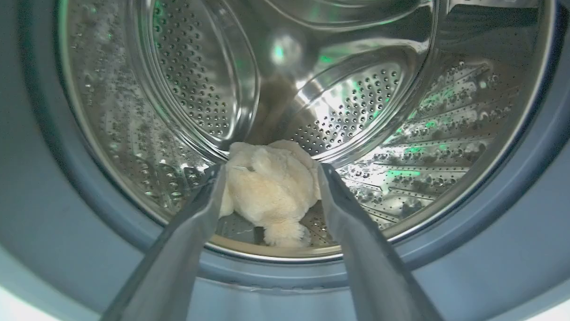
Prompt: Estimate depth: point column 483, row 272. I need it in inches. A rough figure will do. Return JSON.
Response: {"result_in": 6}

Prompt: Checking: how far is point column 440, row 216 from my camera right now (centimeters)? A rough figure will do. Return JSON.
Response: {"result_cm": 21}

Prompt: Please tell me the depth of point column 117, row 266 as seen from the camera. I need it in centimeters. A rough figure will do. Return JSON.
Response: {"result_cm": 13}

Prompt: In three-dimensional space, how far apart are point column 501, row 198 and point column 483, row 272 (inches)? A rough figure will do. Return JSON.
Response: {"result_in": 2}

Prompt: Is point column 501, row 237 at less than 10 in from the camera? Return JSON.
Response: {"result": true}

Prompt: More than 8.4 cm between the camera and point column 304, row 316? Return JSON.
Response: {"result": true}

